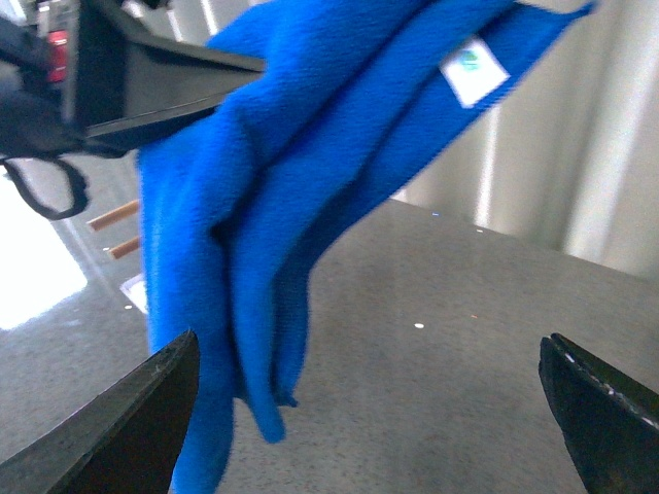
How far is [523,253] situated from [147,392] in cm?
59.9

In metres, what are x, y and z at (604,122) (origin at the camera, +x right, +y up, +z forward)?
(0.322, 0.151, 0.474)

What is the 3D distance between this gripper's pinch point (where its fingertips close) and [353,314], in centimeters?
43.5

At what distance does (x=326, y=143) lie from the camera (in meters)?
0.128

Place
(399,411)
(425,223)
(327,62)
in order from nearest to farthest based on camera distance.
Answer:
(327,62) < (399,411) < (425,223)

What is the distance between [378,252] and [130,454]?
1.871 ft

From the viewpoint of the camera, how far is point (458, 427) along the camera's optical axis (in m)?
0.390

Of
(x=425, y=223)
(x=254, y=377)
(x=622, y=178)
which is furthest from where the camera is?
(x=425, y=223)

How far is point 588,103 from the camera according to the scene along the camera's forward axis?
19.80 inches

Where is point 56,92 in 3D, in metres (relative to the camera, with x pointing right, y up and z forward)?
(-0.105, 0.061, 0.156)

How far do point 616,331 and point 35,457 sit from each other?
54.4 cm

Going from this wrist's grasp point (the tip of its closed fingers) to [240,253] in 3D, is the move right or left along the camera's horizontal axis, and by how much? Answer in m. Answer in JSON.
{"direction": "left", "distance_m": 0.038}

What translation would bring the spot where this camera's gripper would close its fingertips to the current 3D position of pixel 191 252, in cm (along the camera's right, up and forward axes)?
(-5.2, 2.2, 2.9)

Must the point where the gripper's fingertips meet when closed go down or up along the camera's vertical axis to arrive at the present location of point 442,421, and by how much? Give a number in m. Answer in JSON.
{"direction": "down", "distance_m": 0.143}

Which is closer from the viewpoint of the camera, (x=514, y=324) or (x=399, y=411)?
(x=399, y=411)

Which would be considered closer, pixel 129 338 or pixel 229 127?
pixel 229 127

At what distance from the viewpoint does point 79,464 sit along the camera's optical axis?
60mm

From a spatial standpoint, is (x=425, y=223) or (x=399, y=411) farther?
(x=425, y=223)

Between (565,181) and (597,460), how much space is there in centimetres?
58.1

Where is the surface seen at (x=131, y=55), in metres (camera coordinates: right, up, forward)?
(-0.077, 0.076, 0.157)

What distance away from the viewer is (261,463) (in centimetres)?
38.6

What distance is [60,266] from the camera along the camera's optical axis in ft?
2.303

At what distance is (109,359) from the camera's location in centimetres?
51.5

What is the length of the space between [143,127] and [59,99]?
38mm

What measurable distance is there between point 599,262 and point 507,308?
16.1 cm

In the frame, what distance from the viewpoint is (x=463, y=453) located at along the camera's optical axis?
1.215 feet

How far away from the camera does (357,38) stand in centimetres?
11.6
